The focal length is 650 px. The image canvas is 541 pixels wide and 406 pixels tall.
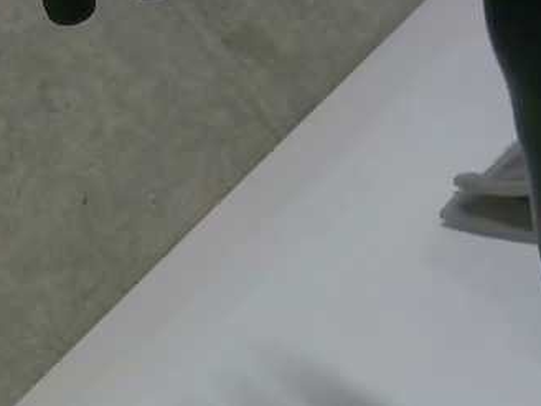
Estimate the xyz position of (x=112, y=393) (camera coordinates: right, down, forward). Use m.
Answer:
(-0.118, 0.143, 0.468)

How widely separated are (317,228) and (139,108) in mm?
278

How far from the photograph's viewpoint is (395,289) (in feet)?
1.113

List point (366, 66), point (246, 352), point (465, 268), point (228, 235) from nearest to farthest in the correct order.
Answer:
point (465, 268) → point (246, 352) → point (228, 235) → point (366, 66)

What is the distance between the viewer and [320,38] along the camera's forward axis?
2.387 feet

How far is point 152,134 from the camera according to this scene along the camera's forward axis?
0.660m

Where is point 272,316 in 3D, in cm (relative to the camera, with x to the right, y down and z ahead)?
(0.1, 7.0, 40.1)

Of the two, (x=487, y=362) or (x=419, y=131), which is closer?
(x=487, y=362)

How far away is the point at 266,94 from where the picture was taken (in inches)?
27.84

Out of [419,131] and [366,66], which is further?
[366,66]

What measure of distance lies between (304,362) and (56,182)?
0.381m

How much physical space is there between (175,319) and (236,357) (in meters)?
0.127

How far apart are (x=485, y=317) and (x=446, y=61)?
32.6 centimetres

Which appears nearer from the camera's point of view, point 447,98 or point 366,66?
point 447,98

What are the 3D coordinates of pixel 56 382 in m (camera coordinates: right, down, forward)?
(-0.202, 0.170, 0.585)

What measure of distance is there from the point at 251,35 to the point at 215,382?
1.386 feet

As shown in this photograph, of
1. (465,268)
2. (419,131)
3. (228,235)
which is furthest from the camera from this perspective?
(228,235)

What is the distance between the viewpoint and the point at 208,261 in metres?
0.559

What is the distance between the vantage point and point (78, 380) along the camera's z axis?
21.43 inches

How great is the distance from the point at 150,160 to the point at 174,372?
0.946ft

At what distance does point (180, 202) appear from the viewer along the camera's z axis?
677mm

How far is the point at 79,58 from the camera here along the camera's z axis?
24.63 inches

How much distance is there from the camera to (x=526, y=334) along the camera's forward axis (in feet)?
0.854
